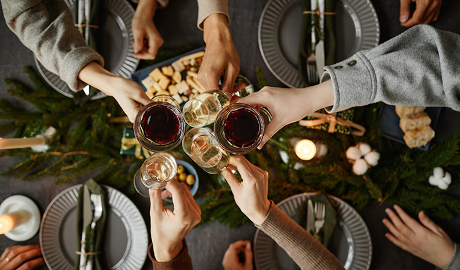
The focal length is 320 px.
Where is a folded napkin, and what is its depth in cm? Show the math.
Location: (327, 222)
Opposite edges: (310, 197), (330, 240)
Size in the image = sqrt((330 - 310)^2 + (240 - 197)^2) = 47 px
Real size: about 11.2 cm
Depth = focal length * real size / size in the image = 320 * 11.2 / 47 = 76.3 cm
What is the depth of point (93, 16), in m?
0.728
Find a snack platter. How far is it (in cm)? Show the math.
Location: (173, 77)
Opposite edges: (138, 83), (197, 71)
Size in the image = sqrt((197 - 138)^2 + (83 - 71)^2) = 60 px
Real size: about 14.0 cm
Depth = focal length * real size / size in the image = 320 * 14.0 / 60 = 74.7 cm
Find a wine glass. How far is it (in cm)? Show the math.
Location: (240, 127)
Opposite edges: (218, 142), (267, 110)
Size in the image = sqrt((267 - 218)^2 + (142 - 110)^2) = 59 px
Real size: about 9.2 cm
Depth = focal length * real size / size in the image = 320 * 9.2 / 59 = 49.9 cm
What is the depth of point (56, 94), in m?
0.762
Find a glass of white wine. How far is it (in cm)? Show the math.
Location: (205, 150)
Opposite edges: (186, 132), (224, 169)
Size in the image = sqrt((224 - 186)^2 + (169 - 132)^2) = 53 px
Real size: about 9.5 cm
Depth = focal length * real size / size in the image = 320 * 9.5 / 53 = 57.4 cm
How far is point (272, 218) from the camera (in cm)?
60.2
